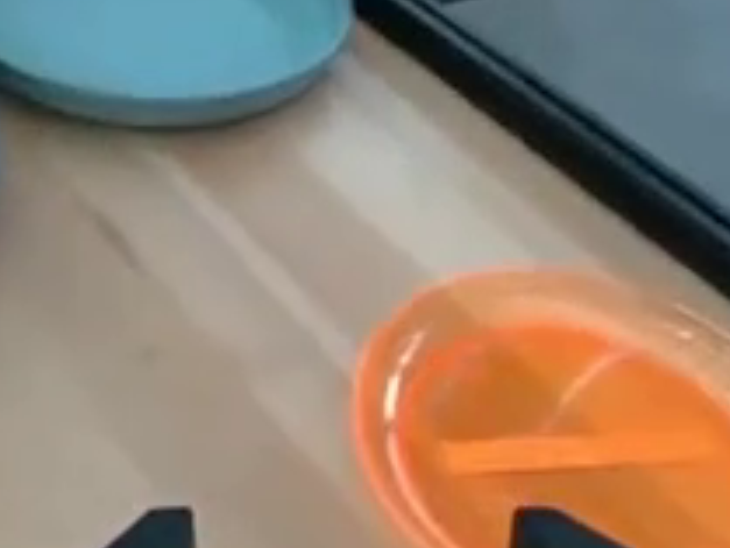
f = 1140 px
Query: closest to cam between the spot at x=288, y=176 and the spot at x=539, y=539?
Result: The spot at x=539, y=539.
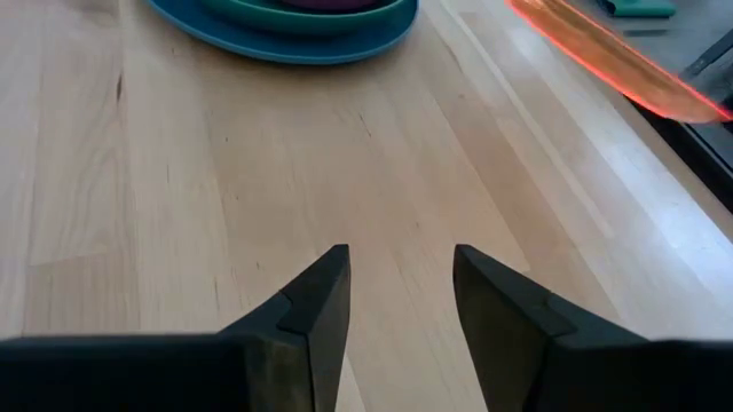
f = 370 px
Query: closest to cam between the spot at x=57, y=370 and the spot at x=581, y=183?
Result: The spot at x=57, y=370.
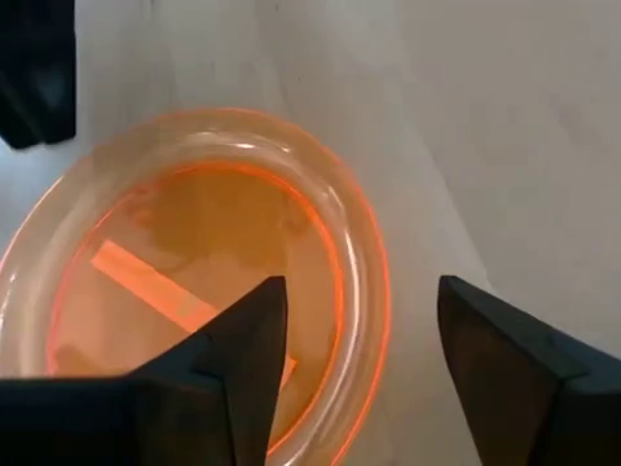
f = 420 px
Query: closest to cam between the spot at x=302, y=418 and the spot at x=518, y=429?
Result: The spot at x=518, y=429.
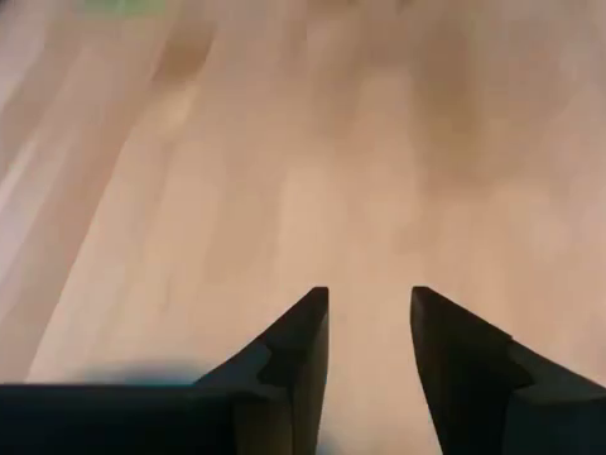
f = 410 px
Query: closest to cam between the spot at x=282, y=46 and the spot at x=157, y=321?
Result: The spot at x=157, y=321.
